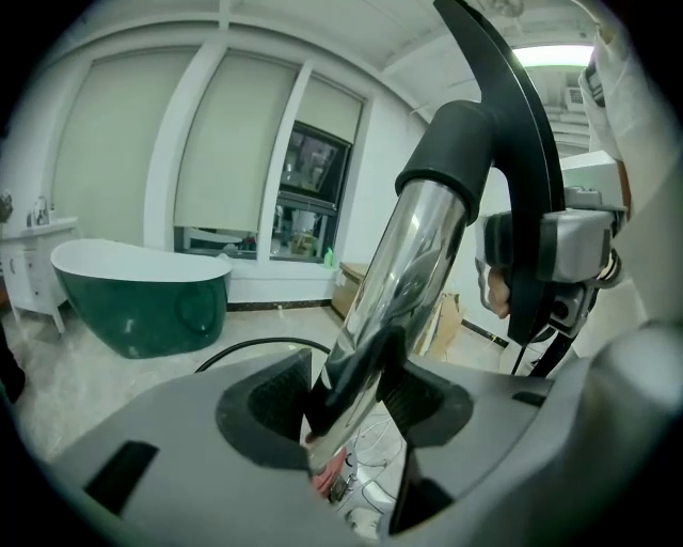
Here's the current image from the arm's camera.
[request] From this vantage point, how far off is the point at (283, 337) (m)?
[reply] That's 1.137 meters.
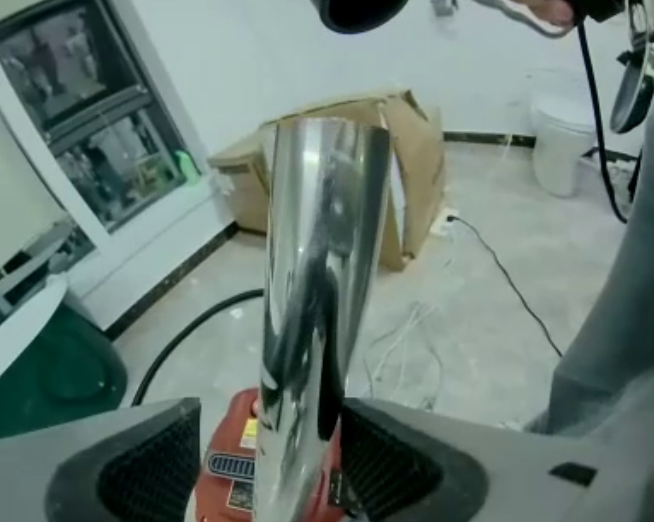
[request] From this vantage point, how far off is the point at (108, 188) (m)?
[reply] That's 1.134 meters.
